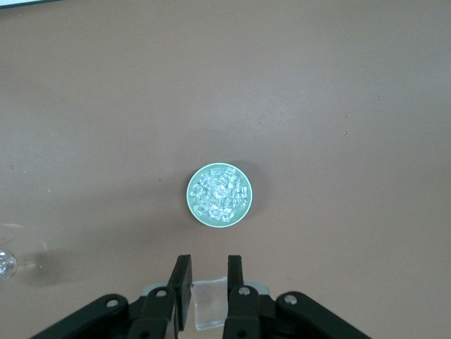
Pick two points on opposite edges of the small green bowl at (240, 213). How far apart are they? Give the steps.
Physical span ≈ 13.5 cm
Opposite edges: (219, 162), (219, 227)
Span in pixels = 227 - 162 = 65 px
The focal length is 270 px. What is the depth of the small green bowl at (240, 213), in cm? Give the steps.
Depth = focal length · physical span / span in pixels = 270 · 13.5 / 65 = 56.1 cm
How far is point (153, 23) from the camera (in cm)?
56.9
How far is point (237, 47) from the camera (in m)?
0.576
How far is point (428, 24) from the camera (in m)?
0.575
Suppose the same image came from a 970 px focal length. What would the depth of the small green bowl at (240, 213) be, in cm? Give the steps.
Depth = focal length · physical span / span in pixels = 970 · 13.5 / 65 = 201.5 cm
